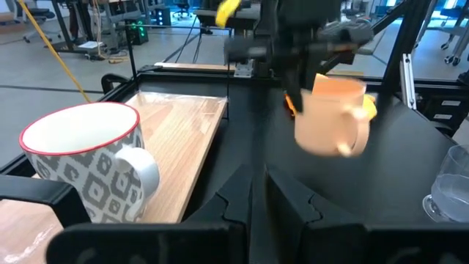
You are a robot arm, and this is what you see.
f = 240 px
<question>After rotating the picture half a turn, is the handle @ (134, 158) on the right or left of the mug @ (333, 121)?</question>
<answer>right</answer>
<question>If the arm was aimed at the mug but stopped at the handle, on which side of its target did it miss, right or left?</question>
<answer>left</answer>
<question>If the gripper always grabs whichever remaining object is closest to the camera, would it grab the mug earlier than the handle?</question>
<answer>no</answer>
